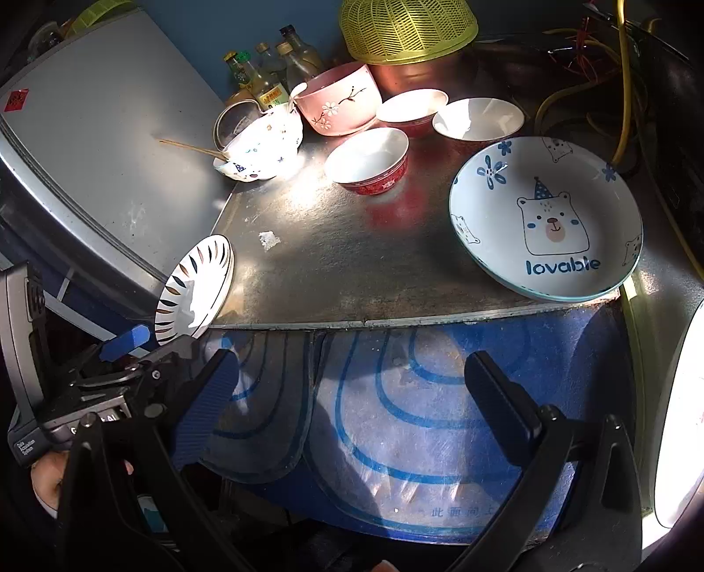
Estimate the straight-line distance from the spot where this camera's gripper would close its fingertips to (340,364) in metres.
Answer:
0.111

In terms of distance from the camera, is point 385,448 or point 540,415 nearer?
point 540,415

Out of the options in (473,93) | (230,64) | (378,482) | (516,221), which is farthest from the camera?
(230,64)

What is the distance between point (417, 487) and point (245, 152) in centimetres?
47.5

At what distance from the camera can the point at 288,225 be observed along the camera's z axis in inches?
14.49

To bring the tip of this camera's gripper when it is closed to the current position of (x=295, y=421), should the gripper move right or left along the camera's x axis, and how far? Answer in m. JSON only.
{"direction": "left", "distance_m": 0.049}

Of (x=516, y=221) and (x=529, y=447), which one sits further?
(x=516, y=221)

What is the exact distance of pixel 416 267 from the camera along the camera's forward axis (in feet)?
0.802

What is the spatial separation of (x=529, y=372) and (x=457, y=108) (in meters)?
0.311

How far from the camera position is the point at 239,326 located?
312 millimetres

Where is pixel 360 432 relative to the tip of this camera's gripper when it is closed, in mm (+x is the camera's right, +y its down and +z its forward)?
(9, 86, 63)

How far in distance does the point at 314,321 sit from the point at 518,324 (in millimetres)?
188

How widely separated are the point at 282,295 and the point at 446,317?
182 millimetres

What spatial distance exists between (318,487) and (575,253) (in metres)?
0.292

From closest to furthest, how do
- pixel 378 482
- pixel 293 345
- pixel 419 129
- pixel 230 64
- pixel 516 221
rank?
pixel 378 482, pixel 516 221, pixel 293 345, pixel 419 129, pixel 230 64

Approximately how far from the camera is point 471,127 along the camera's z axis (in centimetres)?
28.3

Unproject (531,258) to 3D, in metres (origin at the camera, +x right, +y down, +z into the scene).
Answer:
(0.149, -0.017, 0.184)

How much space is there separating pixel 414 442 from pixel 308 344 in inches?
5.44

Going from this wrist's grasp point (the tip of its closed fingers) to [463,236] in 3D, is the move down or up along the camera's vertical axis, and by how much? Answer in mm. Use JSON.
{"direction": "up", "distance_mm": 71}

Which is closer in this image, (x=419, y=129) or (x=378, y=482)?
(x=378, y=482)

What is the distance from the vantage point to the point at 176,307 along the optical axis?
1.289ft

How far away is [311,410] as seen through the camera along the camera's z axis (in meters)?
0.219

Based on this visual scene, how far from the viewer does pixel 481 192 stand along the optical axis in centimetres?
23.1

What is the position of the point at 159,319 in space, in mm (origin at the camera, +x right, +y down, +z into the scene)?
(-318, 67, 369)

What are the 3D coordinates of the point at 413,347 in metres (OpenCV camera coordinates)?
(0.054, 0.055, 0.213)

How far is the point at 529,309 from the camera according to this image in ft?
0.582

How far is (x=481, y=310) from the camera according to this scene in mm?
196
